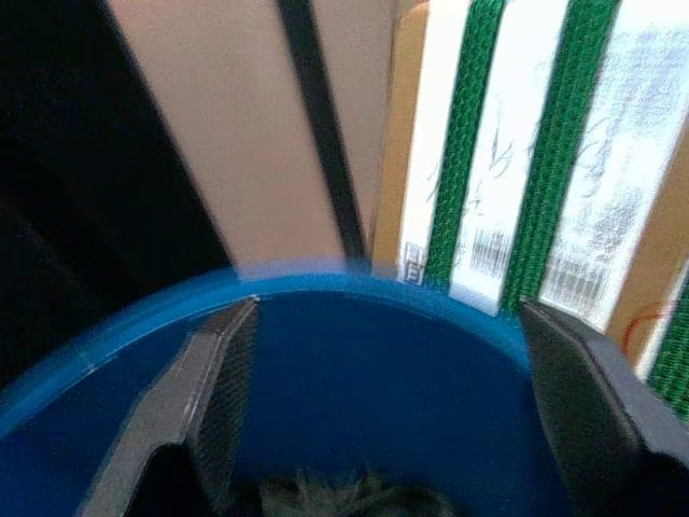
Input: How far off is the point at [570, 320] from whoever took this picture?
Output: 9.5 centimeters
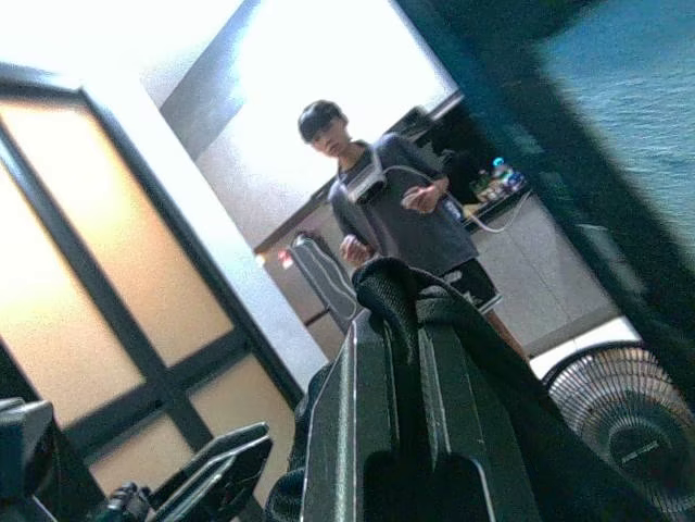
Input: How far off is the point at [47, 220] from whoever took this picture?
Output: 117.4 centimeters
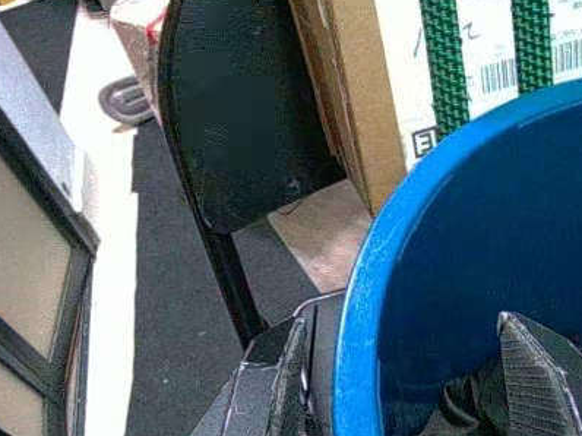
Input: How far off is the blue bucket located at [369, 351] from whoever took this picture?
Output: 16.9 centimeters
